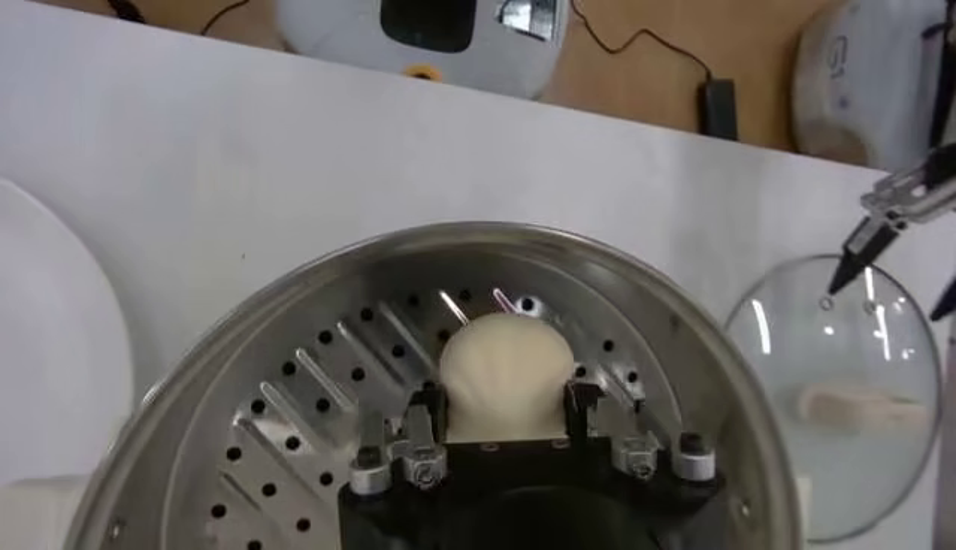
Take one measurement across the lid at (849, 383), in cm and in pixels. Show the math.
Physical size ~ 27.1 cm
Edge pixels: (801, 261), (896, 504)
Size in the image = sqrt((896 - 801)**2 + (504 - 261)**2) = 261 px
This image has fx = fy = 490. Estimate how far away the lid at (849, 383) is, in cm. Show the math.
Depth = focal length * physical size / size in the image = 490 * 27.1 / 261 = 50.9 cm
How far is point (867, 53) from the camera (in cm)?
122.7
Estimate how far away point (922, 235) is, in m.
0.526
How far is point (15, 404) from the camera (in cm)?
33.2
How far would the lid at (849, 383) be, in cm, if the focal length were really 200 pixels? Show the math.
Depth = focal length * physical size / size in the image = 200 * 27.1 / 261 = 20.8 cm
